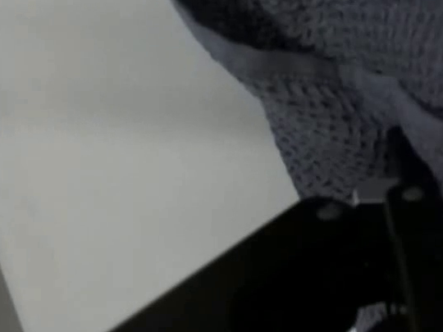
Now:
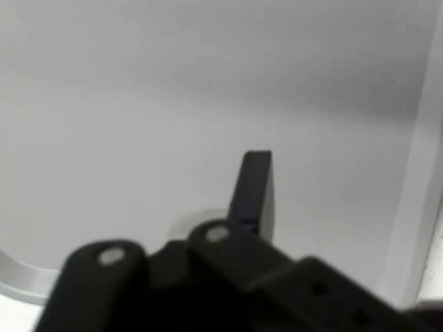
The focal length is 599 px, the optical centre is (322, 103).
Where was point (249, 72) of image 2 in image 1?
hidden
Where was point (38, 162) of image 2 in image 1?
[86, 269]
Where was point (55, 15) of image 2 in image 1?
[104, 117]
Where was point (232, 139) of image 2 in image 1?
hidden
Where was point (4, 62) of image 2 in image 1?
[48, 169]
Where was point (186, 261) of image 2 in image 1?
on the gripper
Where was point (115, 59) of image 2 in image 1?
[171, 159]
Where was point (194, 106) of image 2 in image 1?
[259, 203]
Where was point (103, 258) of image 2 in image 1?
on the gripper
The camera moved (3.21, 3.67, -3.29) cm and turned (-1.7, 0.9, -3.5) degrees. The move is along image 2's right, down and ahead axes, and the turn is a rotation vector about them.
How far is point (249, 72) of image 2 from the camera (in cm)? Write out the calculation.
Match in image 1: hidden, so can't triangulate
Estimated depth ≈ 31.3 cm
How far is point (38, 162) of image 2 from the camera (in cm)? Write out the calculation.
Match in image 1: (86, 269)
Lens distortion: small
Without the rotation = (86, 269) rotated by (1.7, -0.9, 3.5) degrees = (68, 236)
Disparity in y = 236 - 162 = 74 px
Pixels from centre = 236 - 103 = 133 px
Depth = (focal length × move down - pixels from centre × move ahead) / disparity = (599 × 3.67 - 133 × (-3.29)) / 74 = (2198.33 - (-437.57)) / 74 = 2635.9 / 74 = 35.6 cm
